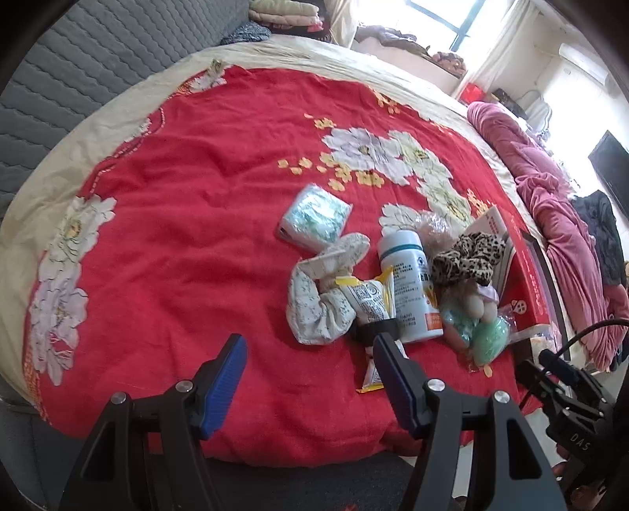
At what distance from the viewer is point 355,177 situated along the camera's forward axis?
320 mm

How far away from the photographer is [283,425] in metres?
0.145

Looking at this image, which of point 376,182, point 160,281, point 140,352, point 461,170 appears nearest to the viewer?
point 140,352

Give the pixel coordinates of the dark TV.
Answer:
(611, 169)

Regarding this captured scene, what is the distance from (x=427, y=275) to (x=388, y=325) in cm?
6.8

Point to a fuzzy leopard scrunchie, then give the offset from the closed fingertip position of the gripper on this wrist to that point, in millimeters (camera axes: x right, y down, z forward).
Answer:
(468, 259), offset (165, -51, 85)

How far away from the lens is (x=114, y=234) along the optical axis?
176mm

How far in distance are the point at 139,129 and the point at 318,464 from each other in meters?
0.503

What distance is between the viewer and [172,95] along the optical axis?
32.8cm

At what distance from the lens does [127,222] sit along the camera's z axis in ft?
0.615

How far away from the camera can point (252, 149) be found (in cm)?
29.3

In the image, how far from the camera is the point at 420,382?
0.077 meters

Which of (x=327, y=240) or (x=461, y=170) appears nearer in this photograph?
(x=327, y=240)

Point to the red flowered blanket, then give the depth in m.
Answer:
(189, 204), 0.226 m

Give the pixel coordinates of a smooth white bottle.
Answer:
[409, 286]

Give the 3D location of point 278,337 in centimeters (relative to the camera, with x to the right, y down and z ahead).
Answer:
(-2.6, 5.1, 18.7)

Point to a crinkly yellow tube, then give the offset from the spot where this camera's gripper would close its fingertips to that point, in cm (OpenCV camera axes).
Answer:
(374, 303), offset (5.2, -1.1, 6.5)

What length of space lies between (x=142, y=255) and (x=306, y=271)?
5.96 inches

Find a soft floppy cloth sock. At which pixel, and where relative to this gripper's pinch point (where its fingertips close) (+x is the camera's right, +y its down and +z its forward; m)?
(319, 303), offset (0.006, -0.013, 0.054)

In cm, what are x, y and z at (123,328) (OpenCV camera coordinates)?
(-15.1, 4.3, 14.6)

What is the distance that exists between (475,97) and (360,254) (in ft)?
10.828

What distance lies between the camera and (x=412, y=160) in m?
0.402

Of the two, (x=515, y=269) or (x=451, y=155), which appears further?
(x=451, y=155)
